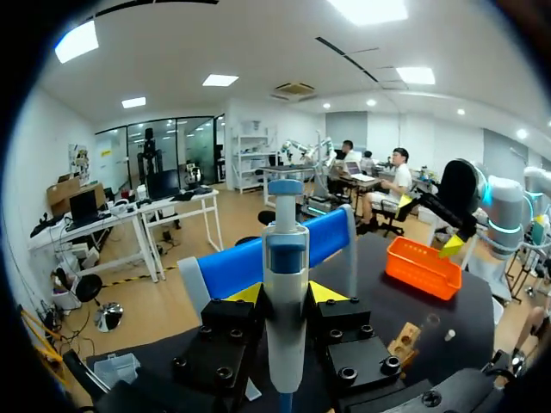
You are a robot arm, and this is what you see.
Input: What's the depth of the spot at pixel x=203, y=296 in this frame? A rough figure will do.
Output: It's roughly 6 inches from the lens.
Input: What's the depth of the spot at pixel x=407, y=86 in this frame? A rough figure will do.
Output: It's roughly 88 inches from the lens.
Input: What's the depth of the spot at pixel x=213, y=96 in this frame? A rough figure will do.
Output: It's roughly 145 inches from the lens.
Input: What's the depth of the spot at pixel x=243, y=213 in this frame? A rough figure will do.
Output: It's roughly 127 inches from the lens.
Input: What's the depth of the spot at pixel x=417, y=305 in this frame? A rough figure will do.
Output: It's roughly 15 inches from the lens.
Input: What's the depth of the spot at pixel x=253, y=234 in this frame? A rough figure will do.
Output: It's roughly 98 inches from the lens.
